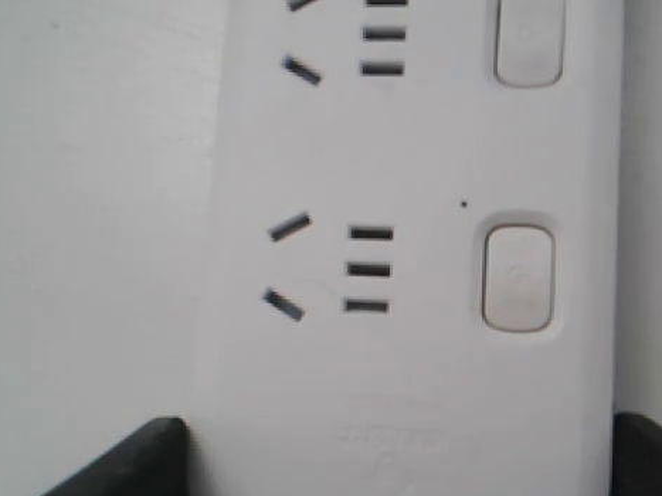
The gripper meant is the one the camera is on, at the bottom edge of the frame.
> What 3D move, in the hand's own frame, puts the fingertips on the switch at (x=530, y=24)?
Right by 2.2cm, then up by 7.5cm, then forward by 2.9cm.
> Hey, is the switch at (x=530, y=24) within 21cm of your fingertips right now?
Yes.
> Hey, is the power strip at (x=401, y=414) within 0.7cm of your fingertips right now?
No.
